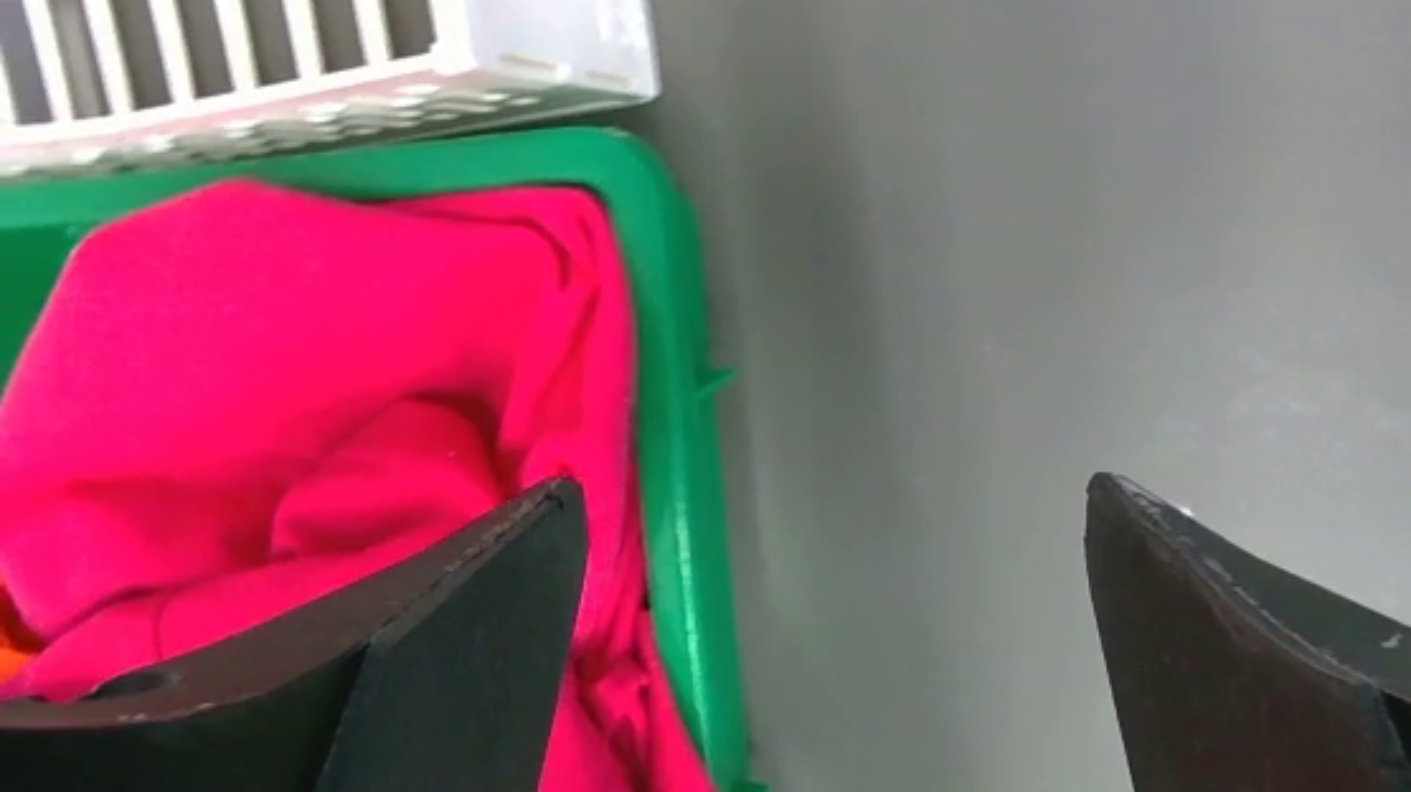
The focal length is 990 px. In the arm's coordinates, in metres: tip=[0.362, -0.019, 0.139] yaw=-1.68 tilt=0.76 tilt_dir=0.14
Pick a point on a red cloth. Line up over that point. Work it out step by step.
Red cloth: at (272, 389)
Going straight down, the gripper lands at: (938, 382)
Offset right in the image ≈ -0.143 m
Offset up in the image ≈ 0.004 m
Image right, in the arm's axes = (cos(yaw), sin(yaw)) = (cos(-1.68), sin(-1.68)) = (-0.109, -0.994)
Image up, in the arm's axes = (-sin(yaw), cos(yaw)) = (0.994, -0.109)
Move = offset right × image right + offset up × image up = -0.143 × (-0.109, -0.994) + 0.004 × (0.994, -0.109) = (0.020, 0.142) m
Target = tip + move = (0.362, -0.019) + (0.020, 0.142) = (0.382, 0.123) m
Distance to move = √(0.020² + 0.142²) = 0.143 m
Already lined up (within 0.02 m)? 0.143 ≥ 0.02, so no
